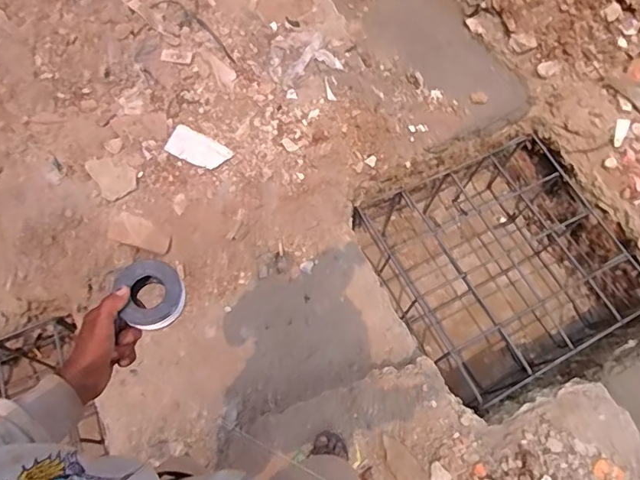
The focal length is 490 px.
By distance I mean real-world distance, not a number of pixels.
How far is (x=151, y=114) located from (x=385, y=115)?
0.95 m

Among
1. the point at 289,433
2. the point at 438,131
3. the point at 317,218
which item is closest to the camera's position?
the point at 289,433

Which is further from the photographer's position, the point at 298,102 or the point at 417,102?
the point at 417,102

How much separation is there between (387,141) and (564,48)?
1.02 metres

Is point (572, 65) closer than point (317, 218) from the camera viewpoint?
No

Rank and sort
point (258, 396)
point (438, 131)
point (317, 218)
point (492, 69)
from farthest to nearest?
point (492, 69)
point (438, 131)
point (317, 218)
point (258, 396)

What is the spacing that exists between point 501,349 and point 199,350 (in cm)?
150.5

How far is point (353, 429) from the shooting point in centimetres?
153.0

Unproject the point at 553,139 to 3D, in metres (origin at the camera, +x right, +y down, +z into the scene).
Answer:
(1.105, -0.474, 2.313)

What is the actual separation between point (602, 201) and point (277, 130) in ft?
4.76

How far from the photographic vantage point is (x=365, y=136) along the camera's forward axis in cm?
200.7

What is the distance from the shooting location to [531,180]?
8.677 ft

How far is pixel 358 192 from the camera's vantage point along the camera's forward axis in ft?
7.18

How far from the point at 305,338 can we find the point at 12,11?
1792 mm

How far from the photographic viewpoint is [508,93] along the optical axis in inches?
95.03

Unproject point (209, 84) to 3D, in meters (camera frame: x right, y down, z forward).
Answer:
(-0.419, -0.593, 1.866)

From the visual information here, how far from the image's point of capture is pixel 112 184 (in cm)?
166.5

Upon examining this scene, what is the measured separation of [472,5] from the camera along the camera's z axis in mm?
2558

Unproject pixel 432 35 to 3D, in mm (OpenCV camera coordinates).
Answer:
(616, -1120, 2683)

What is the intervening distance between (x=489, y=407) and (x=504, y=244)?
1.03 m

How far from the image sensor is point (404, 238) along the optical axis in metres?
2.57

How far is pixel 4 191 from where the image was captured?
189.3 centimetres

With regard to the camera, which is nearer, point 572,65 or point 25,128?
point 25,128
